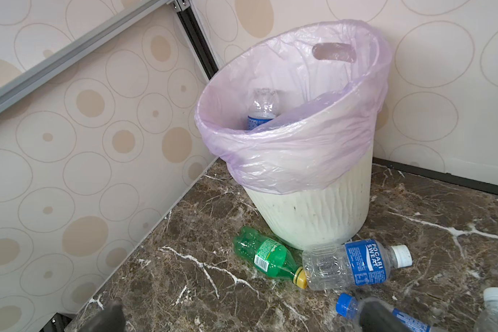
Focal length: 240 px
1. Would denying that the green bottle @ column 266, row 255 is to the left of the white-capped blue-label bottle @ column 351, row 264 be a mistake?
yes
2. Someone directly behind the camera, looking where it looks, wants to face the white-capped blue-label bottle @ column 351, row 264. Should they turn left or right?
right
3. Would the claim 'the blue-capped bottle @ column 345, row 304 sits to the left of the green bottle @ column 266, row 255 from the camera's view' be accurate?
no
